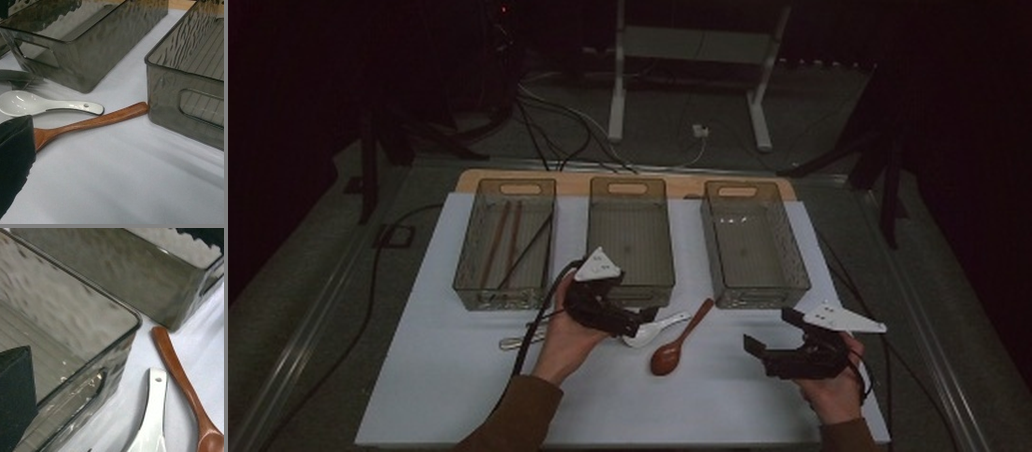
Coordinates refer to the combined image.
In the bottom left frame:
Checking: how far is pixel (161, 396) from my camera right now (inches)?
Depth: 8.2 in.
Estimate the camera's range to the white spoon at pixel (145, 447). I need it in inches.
7.1 in, roughly.
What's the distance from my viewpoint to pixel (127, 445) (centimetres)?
About 18.8 cm.
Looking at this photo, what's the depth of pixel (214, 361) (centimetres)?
I'd estimate 25.9 cm.
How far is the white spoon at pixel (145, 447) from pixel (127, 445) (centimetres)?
It's about 1.5 cm.
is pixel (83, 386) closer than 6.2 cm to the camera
no
